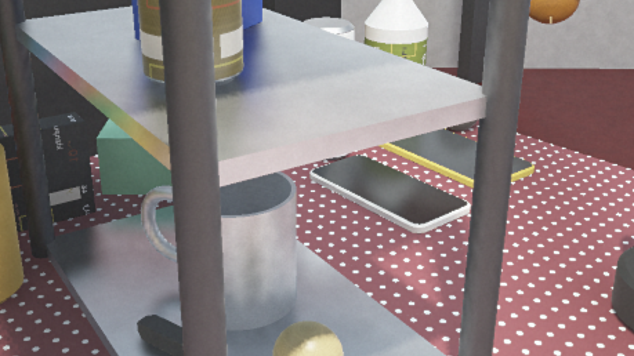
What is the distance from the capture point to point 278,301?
50.0 cm

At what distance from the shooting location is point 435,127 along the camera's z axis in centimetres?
36.9

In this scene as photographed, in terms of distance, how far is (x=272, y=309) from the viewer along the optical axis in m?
0.499

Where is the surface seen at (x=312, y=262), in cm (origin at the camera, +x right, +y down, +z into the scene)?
(-0.3, 6.2, 57.0)

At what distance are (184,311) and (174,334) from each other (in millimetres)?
156

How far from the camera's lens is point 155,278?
21.62 inches

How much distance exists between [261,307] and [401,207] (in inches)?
8.06

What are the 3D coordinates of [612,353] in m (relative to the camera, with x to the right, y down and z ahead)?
(0.184, 0.109, 0.497)

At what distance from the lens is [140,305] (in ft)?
1.700

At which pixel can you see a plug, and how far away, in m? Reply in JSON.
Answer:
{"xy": [162, 334], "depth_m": 0.470}

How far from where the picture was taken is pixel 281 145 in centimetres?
32.2

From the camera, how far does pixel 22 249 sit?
0.605m

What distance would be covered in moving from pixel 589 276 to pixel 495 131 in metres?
0.243

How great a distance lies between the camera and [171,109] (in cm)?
28.3

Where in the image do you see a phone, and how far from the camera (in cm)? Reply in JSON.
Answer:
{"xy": [390, 193], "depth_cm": 68.2}
